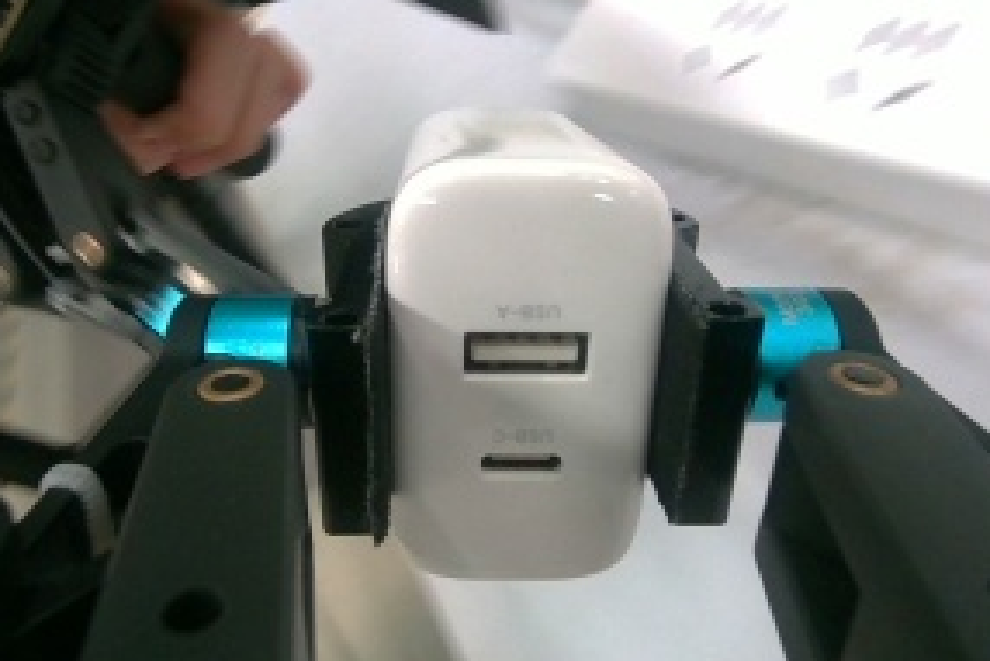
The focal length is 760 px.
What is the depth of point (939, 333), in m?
0.163
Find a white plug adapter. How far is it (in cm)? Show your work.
Pixel: (527, 219)
Endpoints: (392, 344), (655, 344)
Apparent span = 655 - 392 = 263 px
Actual span ≈ 3.2 cm
Depth = focal length × actual span / apparent span = 760 × 3.2 / 263 = 9.2 cm
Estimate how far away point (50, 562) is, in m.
0.064
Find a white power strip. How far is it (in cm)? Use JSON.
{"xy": [887, 46], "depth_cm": 16.8}
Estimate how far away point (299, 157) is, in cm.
38.6
